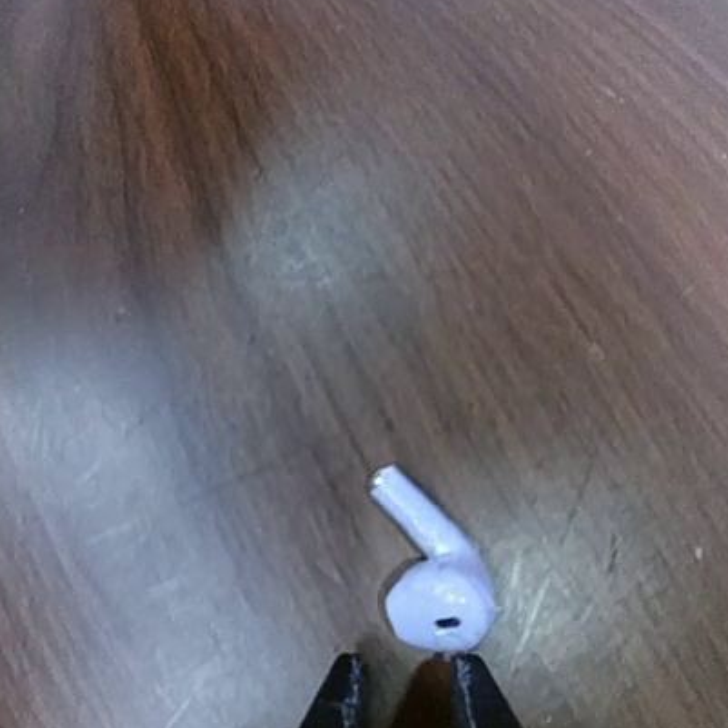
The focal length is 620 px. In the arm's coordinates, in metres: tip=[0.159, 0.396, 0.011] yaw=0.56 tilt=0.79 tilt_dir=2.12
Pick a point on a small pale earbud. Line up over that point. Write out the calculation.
Small pale earbud: pixel (442, 605)
Where the gripper would land: (410, 683)
Error right in the image ≈ 0.005 m
Error up in the image ≈ 0.013 m
Image right, in the arm's axes = (cos(yaw), sin(yaw)) = (cos(0.56), sin(0.56)) = (0.847, 0.531)
Image up, in the arm's axes = (-sin(yaw), cos(yaw)) = (-0.531, 0.847)
Move = error right · image right + error up · image up = 0.005 · (0.847, 0.531) + 0.013 · (-0.531, 0.847) = (-0.003, 0.014) m
New position = tip + move = (0.159, 0.396) + (-0.003, 0.014) = (0.156, 0.410) m
Length of the move = √((-0.003)² + 0.014²) = 0.014 m
Lined up already (within 0.02 m)? 0.014 < 0.02, so yes
